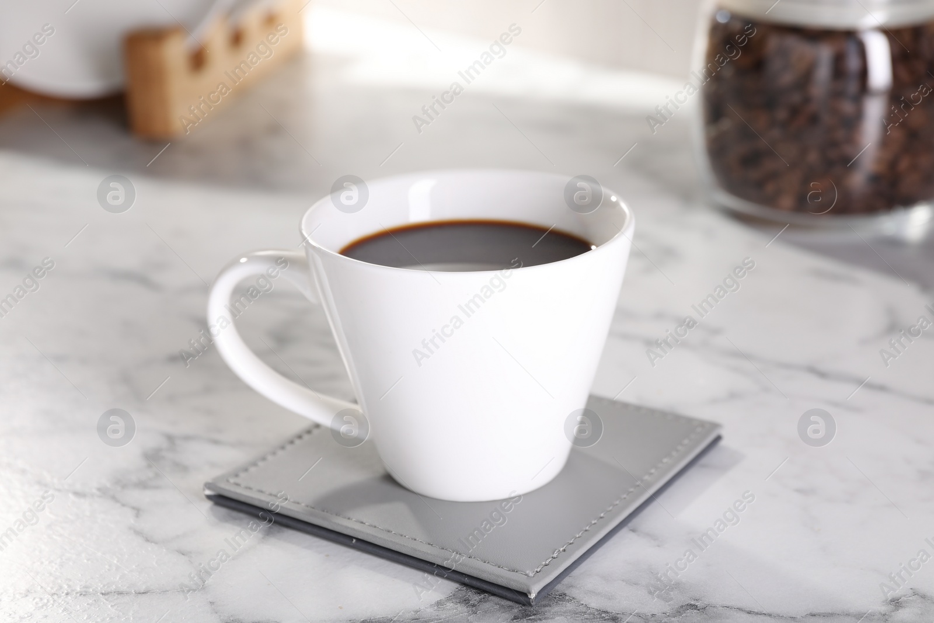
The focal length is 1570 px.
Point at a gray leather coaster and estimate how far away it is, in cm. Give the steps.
Position in the image: (481, 527)
Opposite edges: (208, 497), (717, 437)
Span in the image = sqrt((717 - 208)^2 + (497 - 437)^2) = 513 px
True span ≈ 13.9 cm
Depth = focal length * true span / span in the image = 1570 * 13.9 / 513 = 42.5 cm
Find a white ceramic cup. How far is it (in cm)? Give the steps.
Position in the image: (439, 361)
Opposite edges: (215, 342), (611, 316)
Span in the image = sqrt((611 - 215)^2 + (342 - 316)^2) = 397 px
True span ≈ 10.5 cm
Depth = focal length * true span / span in the image = 1570 * 10.5 / 397 = 41.5 cm
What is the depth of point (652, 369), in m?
0.52
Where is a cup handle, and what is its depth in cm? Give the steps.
Position in the image: (247, 356)
Opposite edges: (241, 255), (321, 425)
Span in the image = sqrt((321 - 241)^2 + (425 - 255)^2) = 188 px
True span ≈ 5.2 cm
Depth = focal length * true span / span in the image = 1570 * 5.2 / 188 = 43.4 cm
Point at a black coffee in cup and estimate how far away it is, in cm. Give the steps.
Position in the image: (466, 244)
Opposite edges: (341, 250), (591, 244)
Span in the image = sqrt((591 - 341)^2 + (250 - 244)^2) = 250 px
True span ≈ 7.0 cm
Depth = focal length * true span / span in the image = 1570 * 7.0 / 250 = 44.0 cm
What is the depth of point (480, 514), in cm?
41.9
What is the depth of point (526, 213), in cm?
45.3
